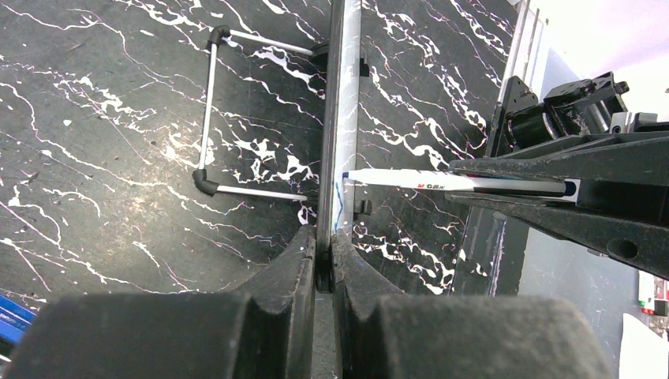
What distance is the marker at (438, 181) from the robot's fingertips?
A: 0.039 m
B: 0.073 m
B
